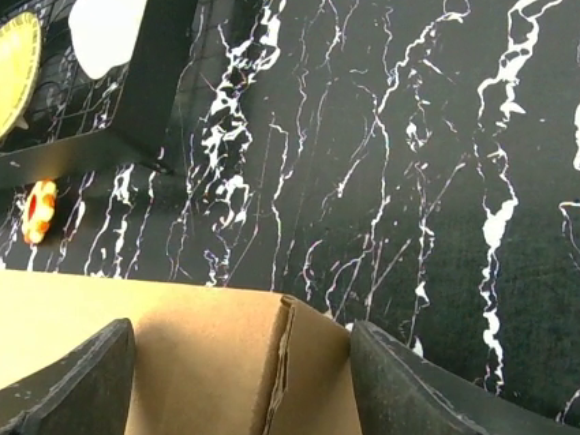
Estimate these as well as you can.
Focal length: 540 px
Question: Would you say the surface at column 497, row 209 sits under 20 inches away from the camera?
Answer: Yep

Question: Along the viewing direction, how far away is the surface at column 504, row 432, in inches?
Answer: 2.9 inches

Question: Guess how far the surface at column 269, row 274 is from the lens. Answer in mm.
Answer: 355 millimeters

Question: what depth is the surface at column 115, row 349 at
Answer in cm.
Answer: 12.1 centimeters

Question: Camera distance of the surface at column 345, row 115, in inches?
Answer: 14.7 inches

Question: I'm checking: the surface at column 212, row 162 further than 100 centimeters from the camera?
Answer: Nope

